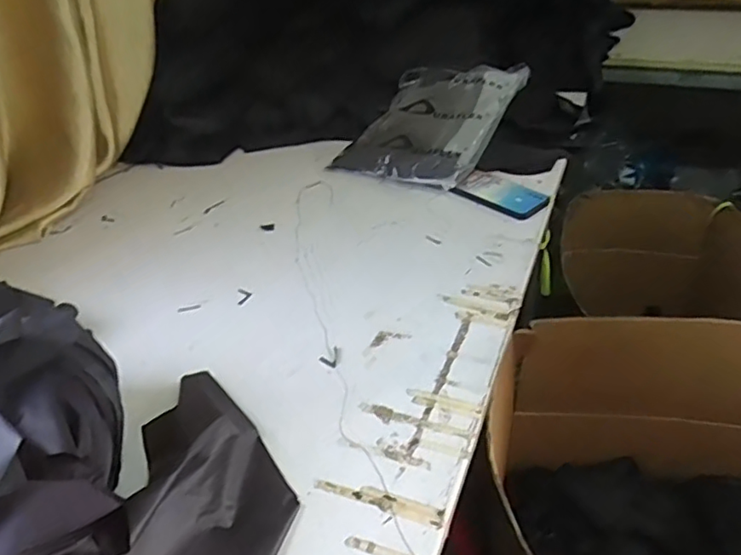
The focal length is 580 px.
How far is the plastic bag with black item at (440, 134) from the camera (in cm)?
111.2
